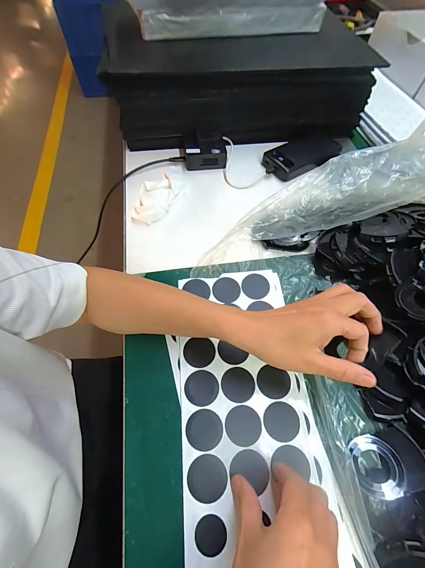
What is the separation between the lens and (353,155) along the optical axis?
37.4 centimetres

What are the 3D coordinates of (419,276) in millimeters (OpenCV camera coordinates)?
(256, -9, 330)

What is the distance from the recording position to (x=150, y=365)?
0.325m

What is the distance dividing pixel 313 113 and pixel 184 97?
10.00 inches

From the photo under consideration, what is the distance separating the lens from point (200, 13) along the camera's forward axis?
47.4 centimetres

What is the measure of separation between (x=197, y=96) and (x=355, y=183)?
1.021ft

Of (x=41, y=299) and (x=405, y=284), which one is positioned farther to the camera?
(x=405, y=284)

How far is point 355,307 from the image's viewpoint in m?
0.267

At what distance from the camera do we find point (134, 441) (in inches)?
11.37

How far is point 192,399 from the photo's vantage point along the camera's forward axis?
30.8 centimetres

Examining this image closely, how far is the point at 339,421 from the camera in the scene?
0.996 feet

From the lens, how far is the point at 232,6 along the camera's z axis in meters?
0.472

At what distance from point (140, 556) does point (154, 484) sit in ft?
0.174

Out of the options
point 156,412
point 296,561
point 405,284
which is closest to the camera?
point 296,561

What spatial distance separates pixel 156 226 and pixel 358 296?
31.6cm

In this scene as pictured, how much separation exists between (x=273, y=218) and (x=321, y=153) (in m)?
0.227

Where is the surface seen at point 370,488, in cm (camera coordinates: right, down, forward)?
(15.8, 20.4, 26.7)

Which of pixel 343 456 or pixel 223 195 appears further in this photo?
pixel 223 195

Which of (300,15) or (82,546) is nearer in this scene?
(82,546)

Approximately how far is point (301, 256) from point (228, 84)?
1.041 feet

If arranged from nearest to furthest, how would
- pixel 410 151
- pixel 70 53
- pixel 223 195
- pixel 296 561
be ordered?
pixel 296 561
pixel 410 151
pixel 223 195
pixel 70 53

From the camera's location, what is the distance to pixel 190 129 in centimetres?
50.7

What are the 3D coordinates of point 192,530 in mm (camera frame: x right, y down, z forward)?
(-18, 229, 249)
